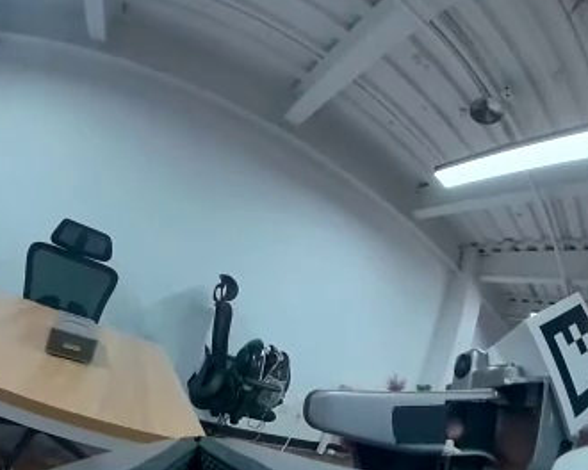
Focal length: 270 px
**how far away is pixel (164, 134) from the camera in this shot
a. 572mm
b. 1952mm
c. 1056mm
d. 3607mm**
b

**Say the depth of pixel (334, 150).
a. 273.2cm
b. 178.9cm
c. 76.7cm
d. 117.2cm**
a

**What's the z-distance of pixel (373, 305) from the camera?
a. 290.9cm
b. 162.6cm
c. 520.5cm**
a

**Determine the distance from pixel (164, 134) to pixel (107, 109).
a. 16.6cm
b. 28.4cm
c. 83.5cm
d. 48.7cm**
d

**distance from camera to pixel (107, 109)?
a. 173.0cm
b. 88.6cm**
a

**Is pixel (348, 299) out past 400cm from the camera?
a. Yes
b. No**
b

